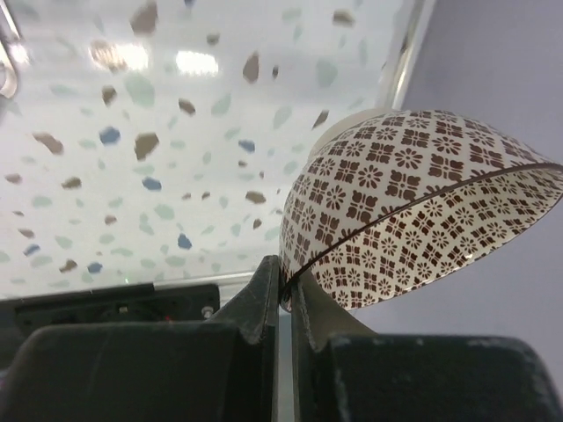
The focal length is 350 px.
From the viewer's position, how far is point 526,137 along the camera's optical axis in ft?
0.76

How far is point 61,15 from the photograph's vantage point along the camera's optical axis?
0.670 feet

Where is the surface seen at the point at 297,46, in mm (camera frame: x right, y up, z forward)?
(7, 124, 250)

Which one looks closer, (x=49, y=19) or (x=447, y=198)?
(x=447, y=198)

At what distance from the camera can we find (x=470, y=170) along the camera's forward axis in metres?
0.09

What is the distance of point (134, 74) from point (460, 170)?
0.23 metres

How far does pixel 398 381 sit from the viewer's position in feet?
0.10

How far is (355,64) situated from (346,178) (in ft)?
0.66

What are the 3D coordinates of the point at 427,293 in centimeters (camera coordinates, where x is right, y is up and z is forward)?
(14.1, -7.8, 35.2)

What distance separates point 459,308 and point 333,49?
9.64 inches

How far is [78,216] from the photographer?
29.5cm

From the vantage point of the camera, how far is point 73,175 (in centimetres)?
27.0

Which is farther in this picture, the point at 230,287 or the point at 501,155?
the point at 230,287

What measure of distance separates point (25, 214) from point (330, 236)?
0.29 metres

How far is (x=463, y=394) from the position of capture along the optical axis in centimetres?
2.9

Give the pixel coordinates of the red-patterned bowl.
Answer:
[413, 202]

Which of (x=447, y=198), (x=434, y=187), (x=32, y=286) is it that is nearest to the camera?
(x=434, y=187)

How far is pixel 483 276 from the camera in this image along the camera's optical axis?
27.9 cm
